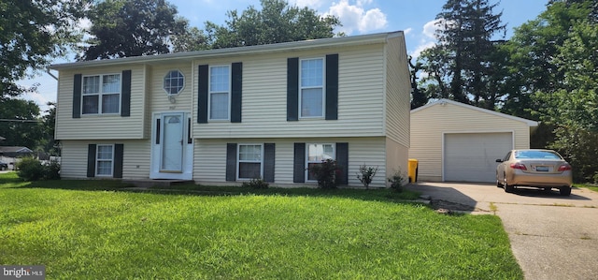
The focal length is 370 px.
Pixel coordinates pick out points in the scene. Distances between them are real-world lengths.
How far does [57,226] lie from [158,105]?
26.9 ft

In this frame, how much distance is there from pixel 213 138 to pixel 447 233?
847 centimetres

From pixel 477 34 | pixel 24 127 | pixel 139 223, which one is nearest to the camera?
pixel 139 223

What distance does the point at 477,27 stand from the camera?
31.4 metres

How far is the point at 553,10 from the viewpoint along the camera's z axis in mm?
26469

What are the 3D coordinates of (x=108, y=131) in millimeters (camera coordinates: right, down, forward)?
(-6732, -298, 13094)

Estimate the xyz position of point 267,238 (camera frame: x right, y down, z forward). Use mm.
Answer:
(-386, 1210, 4562)

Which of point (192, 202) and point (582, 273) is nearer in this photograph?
point (582, 273)

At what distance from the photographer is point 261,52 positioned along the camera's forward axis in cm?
1144

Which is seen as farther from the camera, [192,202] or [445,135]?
[445,135]

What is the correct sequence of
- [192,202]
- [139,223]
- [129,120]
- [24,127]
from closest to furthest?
[139,223], [192,202], [129,120], [24,127]

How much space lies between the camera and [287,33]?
92.4 feet

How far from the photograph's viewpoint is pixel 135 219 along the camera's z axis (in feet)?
18.6

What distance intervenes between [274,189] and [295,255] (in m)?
6.34

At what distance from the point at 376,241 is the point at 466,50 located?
3099 centimetres

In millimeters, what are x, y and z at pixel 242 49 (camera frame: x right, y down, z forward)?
(-1746, -2799, 11422)

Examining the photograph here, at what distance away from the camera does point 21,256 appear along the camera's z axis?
13.5 ft

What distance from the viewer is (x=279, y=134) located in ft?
36.6

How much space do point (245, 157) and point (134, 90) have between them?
4771 millimetres

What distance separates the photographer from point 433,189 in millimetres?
11945

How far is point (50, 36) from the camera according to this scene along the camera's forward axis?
752 inches

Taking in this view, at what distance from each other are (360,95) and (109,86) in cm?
906

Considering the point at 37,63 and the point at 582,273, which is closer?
the point at 582,273
